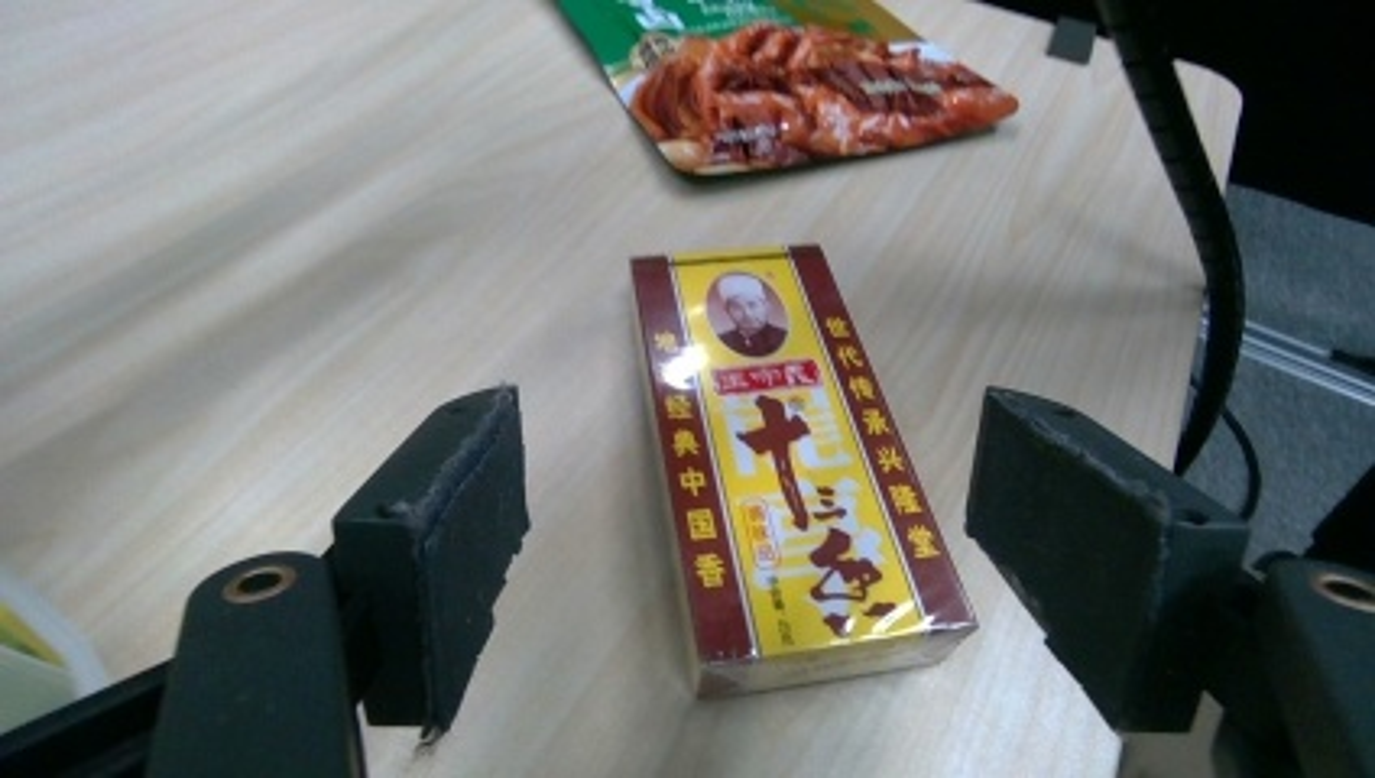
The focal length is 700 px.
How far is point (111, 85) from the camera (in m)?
0.29
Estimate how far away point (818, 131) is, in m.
0.28
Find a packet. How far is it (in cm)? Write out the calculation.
Pixel: (760, 85)
Edge pixels: (614, 87), (993, 87)
Apparent size = 993 - 614 = 379 px
Physical size ≈ 16.9 cm
Depth = focal length * physical size / apparent size = 700 * 16.9 / 379 = 31.2 cm
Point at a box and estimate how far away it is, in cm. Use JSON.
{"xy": [822, 591], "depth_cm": 14.5}
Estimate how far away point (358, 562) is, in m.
0.07
